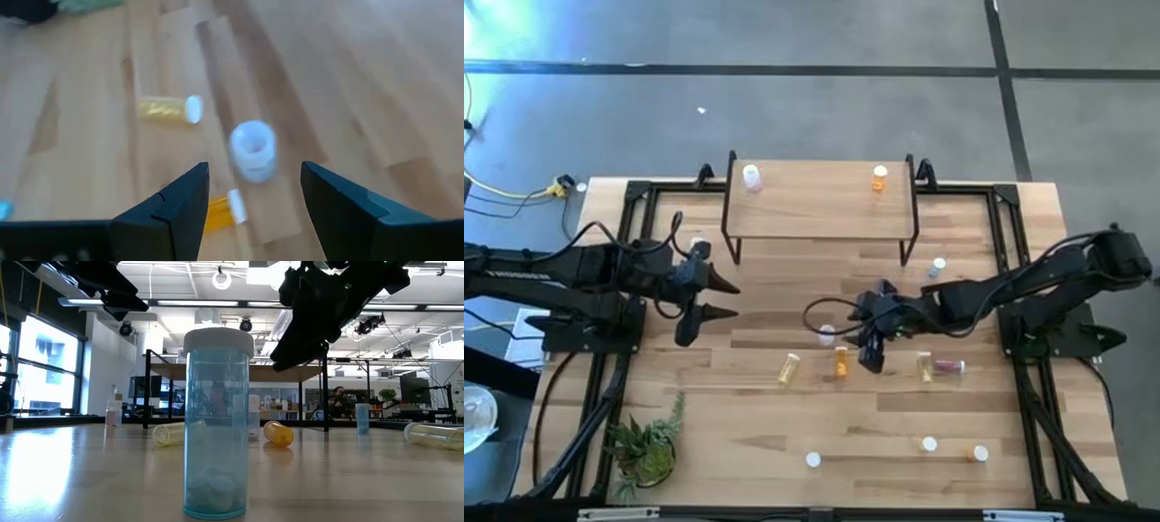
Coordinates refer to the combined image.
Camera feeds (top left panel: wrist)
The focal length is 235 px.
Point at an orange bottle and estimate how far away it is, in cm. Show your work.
Pixel: (222, 210)
Edges: (218, 197), (226, 226)
Size in the image = √((226 - 218)² + (226 - 197)²) = 30 px
Actual size ≈ 2.5 cm
Distance = focal length × actual size / size in the image = 235 × 2.5 / 30 = 19.6 cm
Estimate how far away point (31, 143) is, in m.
0.260
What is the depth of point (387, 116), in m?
0.225
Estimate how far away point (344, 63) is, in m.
0.258
